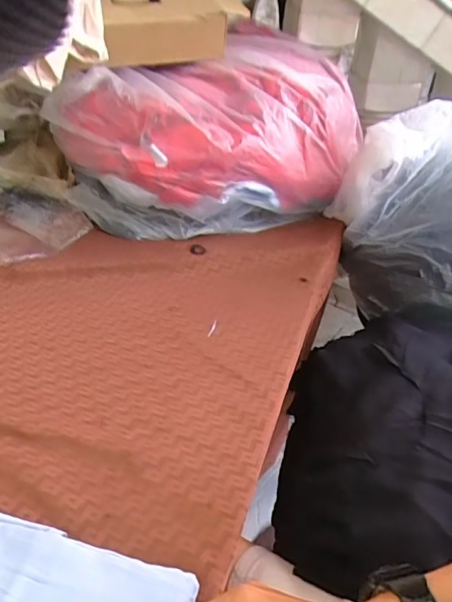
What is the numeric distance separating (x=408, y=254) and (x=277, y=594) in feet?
1.876

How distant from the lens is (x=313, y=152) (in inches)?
31.25

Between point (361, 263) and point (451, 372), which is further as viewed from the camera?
point (361, 263)

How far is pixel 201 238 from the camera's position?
2.582ft

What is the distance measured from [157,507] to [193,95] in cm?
59.0

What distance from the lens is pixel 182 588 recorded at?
1.200 ft

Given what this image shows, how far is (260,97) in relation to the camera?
74.6 centimetres

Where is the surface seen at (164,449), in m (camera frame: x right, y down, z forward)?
(-0.067, 0.161, 0.499)

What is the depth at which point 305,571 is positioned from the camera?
1.705 ft

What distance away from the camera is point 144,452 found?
1.618ft

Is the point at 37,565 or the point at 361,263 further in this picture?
the point at 361,263

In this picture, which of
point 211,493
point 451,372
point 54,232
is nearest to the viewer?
point 211,493

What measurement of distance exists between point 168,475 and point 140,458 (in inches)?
1.38

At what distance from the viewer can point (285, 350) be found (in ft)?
2.046

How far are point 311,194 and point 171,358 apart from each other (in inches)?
16.46

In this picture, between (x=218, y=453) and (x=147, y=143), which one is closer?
(x=218, y=453)

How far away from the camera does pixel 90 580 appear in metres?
0.360

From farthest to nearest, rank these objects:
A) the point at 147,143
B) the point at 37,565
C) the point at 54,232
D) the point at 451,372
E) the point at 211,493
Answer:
the point at 54,232
the point at 147,143
the point at 451,372
the point at 211,493
the point at 37,565

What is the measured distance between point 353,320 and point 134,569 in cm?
106.0

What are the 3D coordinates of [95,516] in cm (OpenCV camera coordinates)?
(-12.4, 20.5, 43.9)

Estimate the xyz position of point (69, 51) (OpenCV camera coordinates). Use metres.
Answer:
(-0.223, -0.357, 0.657)

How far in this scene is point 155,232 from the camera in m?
0.788

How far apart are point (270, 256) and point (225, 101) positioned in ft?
0.842
